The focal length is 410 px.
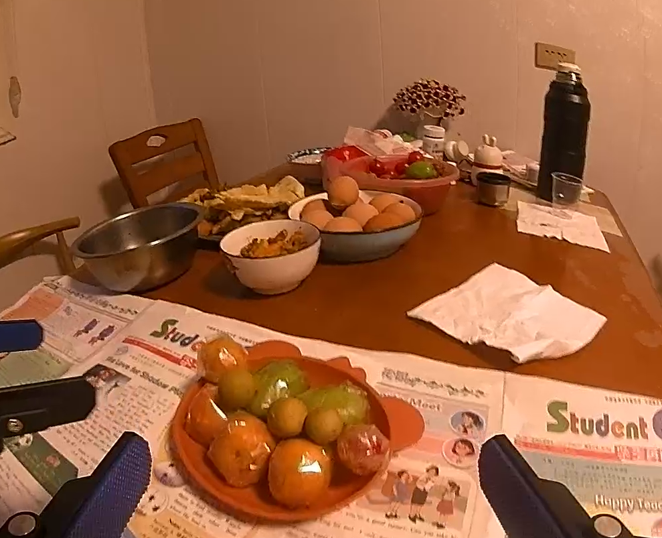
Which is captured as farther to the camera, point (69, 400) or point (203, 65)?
point (203, 65)

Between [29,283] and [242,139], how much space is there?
84.8 cm

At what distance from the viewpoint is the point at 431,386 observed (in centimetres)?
31.3

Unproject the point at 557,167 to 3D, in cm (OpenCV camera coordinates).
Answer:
(46.2, -22.2, 73.5)

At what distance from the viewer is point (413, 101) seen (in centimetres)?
99.8

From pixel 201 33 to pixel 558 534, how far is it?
5.050 feet

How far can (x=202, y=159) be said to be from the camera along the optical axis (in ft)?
4.542

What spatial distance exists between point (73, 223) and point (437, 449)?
1133 mm

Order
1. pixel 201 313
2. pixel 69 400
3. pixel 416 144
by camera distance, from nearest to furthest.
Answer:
pixel 69 400 < pixel 201 313 < pixel 416 144

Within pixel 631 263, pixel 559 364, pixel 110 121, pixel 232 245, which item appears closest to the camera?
pixel 559 364

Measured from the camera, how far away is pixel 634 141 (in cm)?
92.6

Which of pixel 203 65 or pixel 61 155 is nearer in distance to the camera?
pixel 61 155

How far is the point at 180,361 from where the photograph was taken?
35.2cm

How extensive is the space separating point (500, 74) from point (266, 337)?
41.01 inches

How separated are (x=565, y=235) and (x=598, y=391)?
1.320 ft

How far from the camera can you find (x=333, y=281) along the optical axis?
1.587ft

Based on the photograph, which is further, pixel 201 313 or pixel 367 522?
pixel 201 313

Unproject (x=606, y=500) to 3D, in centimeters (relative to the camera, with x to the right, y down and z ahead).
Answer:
(19.0, 14.7, 19.7)

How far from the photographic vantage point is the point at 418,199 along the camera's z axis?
0.637 metres

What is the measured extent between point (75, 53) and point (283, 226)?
1.113 meters

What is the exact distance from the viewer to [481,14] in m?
0.948

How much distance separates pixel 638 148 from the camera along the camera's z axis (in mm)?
929

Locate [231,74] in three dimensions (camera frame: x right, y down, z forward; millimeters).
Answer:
(-328, -675, 1265)
